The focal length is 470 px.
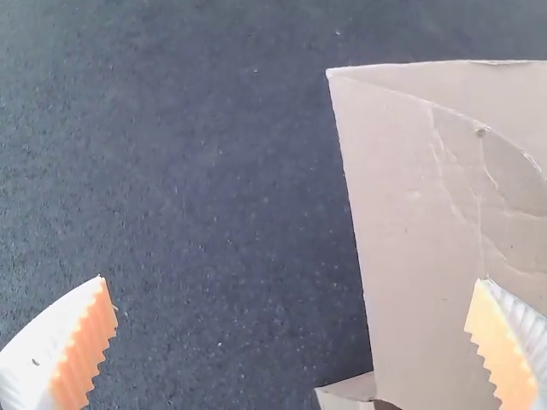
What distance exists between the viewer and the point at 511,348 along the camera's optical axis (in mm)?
97

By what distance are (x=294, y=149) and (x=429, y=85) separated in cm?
12.8

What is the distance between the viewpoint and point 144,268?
0.26 metres

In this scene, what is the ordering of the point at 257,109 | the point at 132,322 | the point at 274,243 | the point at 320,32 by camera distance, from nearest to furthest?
the point at 132,322 < the point at 274,243 < the point at 257,109 < the point at 320,32

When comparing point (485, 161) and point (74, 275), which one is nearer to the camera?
point (485, 161)

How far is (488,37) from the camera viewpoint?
1.207ft

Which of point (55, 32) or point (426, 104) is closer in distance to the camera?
point (426, 104)

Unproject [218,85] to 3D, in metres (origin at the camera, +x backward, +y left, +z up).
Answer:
(-0.301, 0.051, 0.085)

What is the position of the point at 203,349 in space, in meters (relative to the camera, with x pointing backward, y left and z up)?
(-0.249, 0.051, -0.076)

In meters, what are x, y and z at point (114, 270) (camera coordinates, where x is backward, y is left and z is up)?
(-0.253, 0.103, -0.033)

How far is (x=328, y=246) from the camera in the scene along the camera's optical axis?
0.28 metres

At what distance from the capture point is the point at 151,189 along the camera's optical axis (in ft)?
0.89

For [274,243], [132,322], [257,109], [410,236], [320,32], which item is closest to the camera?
[410,236]

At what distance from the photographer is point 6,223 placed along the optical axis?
0.25 m

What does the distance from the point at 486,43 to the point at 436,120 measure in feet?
0.81

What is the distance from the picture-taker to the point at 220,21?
31.8 cm

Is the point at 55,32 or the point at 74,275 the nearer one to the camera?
the point at 74,275

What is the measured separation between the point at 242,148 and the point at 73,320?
20.1cm

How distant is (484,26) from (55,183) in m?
0.38

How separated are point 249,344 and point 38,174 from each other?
17.1 centimetres

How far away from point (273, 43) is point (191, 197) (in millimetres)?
129

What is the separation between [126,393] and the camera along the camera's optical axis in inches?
9.15

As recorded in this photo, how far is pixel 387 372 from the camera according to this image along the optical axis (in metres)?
0.18
